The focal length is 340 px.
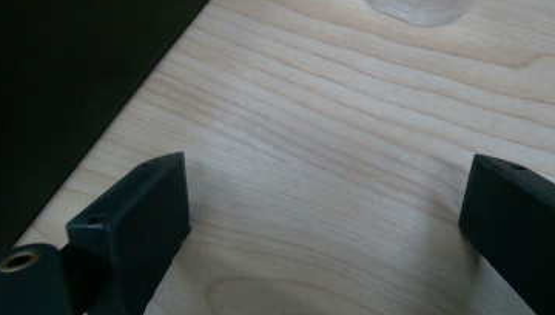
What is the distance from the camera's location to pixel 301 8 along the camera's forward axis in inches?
5.64

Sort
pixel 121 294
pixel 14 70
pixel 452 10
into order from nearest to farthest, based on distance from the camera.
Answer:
pixel 121 294
pixel 14 70
pixel 452 10

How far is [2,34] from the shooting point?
77 mm

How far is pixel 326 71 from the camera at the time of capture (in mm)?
127

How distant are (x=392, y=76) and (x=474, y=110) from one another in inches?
1.22

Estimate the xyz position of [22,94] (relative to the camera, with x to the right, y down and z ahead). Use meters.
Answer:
(-0.064, -0.016, 0.086)

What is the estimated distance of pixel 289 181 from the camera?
0.350ft

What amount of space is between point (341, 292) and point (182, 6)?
4.61 inches

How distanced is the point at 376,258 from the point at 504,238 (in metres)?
0.033

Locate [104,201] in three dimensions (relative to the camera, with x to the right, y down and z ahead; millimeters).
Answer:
(-33, 8, 64)

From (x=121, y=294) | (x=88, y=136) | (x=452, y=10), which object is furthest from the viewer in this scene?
(x=452, y=10)

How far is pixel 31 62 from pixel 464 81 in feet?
0.446

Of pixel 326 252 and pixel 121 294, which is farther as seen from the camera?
pixel 326 252

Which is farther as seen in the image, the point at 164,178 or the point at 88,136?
the point at 88,136

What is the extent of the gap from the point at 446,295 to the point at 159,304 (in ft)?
0.255

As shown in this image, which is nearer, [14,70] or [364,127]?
[14,70]

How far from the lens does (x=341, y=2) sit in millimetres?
144

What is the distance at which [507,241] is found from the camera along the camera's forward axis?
71 mm

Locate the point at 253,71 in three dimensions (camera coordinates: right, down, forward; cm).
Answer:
(-0.9, -3.3, 12.8)

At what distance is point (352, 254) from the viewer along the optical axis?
9.5 cm

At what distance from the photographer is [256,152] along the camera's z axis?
0.368 ft

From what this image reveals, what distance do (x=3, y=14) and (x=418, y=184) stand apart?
11.5 cm

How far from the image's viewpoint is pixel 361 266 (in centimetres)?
9.4
